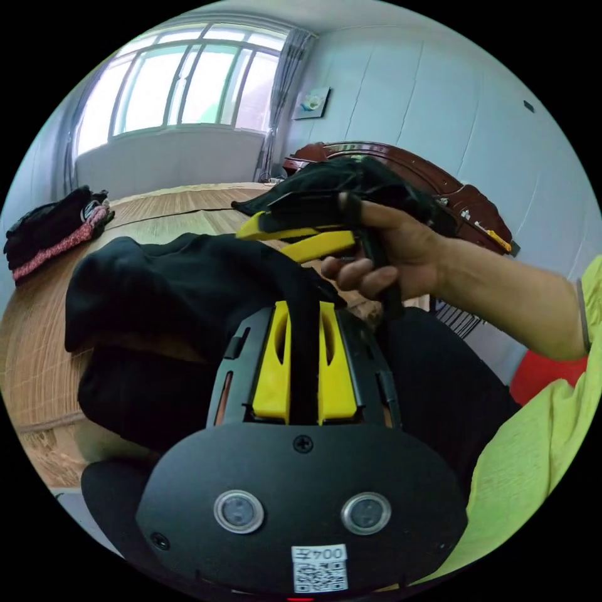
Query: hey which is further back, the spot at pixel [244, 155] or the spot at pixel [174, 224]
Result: the spot at pixel [244, 155]
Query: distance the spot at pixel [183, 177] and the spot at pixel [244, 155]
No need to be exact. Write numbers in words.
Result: eight hundred eighteen millimetres
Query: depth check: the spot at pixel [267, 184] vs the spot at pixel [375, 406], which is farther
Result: the spot at pixel [267, 184]
